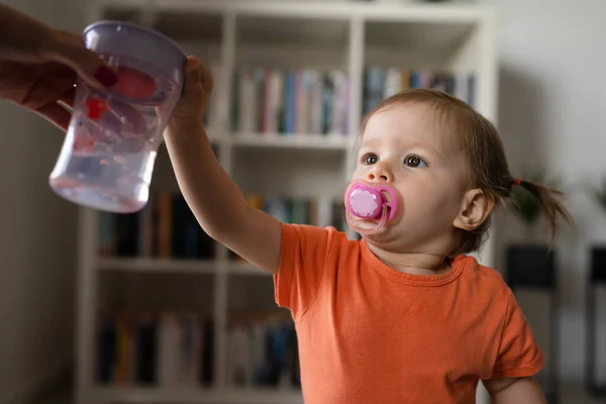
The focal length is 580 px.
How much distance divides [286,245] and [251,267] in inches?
55.6

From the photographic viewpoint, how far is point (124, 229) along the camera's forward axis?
222 centimetres

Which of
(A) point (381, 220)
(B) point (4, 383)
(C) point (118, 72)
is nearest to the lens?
(C) point (118, 72)

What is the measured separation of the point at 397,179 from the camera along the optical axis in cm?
77

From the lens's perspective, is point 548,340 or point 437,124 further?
point 548,340

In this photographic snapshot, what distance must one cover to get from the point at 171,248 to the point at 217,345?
0.41 metres

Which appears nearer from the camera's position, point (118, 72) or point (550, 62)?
point (118, 72)

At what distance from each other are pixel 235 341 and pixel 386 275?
1536 mm

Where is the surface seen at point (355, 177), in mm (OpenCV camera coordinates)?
(72, -34, 808)

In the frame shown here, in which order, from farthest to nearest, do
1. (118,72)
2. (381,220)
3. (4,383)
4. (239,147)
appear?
(239,147), (4,383), (381,220), (118,72)

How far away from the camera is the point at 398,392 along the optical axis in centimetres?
73

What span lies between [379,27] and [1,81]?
1805 mm

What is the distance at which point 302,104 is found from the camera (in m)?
2.22

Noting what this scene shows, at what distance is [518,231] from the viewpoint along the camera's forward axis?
2.69 metres

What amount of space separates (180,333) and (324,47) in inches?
55.1

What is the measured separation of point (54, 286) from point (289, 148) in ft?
3.81

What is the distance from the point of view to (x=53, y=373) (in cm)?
243

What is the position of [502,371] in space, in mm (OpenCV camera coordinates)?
(278, 236, 811)

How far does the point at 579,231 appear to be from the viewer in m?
2.69

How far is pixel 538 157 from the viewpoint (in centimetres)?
269

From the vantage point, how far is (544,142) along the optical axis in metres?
2.69

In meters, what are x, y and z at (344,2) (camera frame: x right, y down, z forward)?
(0.16, -0.76, 2.21)

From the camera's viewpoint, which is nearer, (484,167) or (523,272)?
(484,167)
